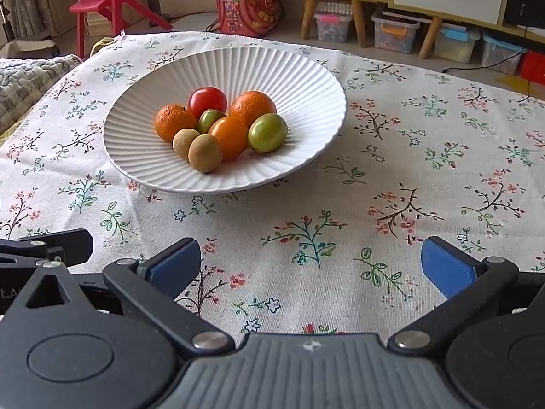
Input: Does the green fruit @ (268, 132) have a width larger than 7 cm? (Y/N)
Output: N
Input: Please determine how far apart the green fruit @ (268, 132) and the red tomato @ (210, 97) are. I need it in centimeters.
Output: Somewhere around 8.2 cm.
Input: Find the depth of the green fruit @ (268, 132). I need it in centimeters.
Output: Roughly 25.1 cm from the viewpoint.
